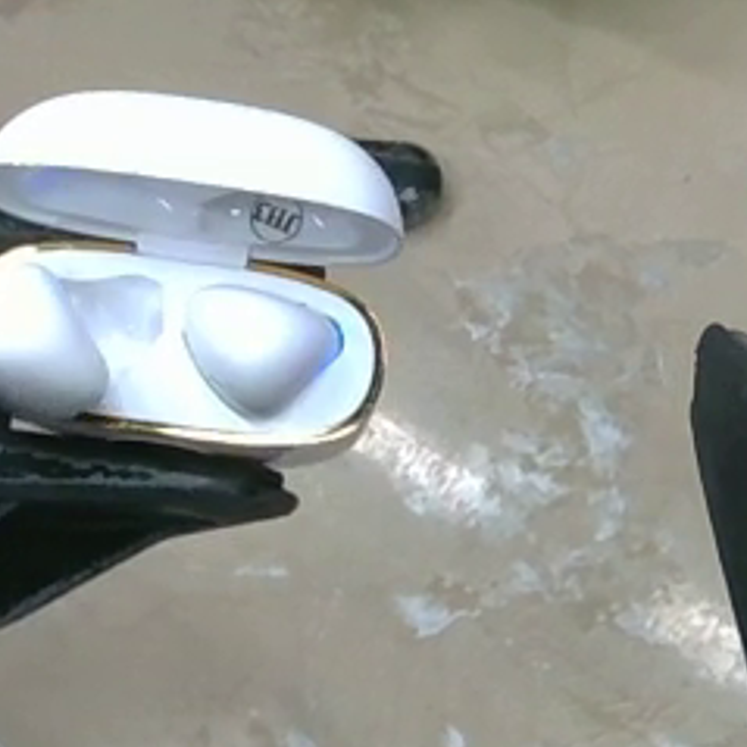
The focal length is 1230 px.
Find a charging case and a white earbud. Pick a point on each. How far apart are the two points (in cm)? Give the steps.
Charging case: at (182, 198), depth ≈ 14.9 cm
White earbud: at (260, 348), depth ≈ 14.8 cm
Difference across the image ≈ 2.0 cm
Depth difference = 14.9 - 14.8 = 0.1 cm
Distance = √(difference across the image² + depth difference²) = √(2.0² + 0.1²) = 2.0 cm
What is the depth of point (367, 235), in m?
0.15
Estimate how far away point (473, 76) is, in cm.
59.2
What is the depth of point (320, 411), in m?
0.15
